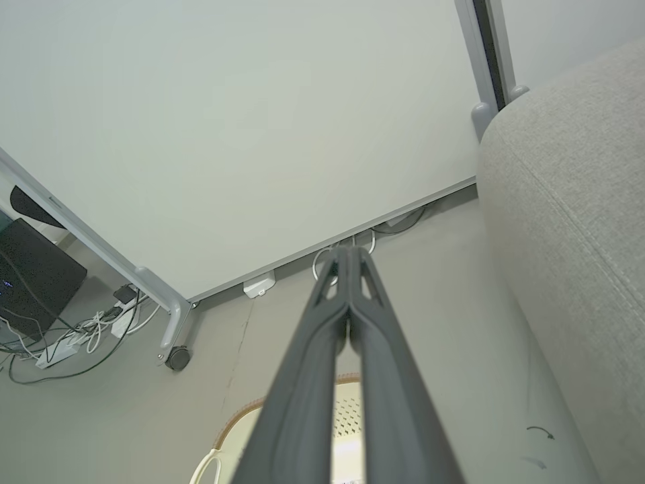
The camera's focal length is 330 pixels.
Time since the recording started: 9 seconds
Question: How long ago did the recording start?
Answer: The recording started 9 seconds ago.

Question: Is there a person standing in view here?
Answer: No, nobody can be seen.

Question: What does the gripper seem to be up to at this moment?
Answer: It seems to be hovering with its jaws pointing over the floor, with no clear task under way yet.

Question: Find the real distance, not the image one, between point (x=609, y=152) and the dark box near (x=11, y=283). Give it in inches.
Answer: 78.0

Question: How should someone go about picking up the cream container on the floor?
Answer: Lift it gently by its rim or handle.

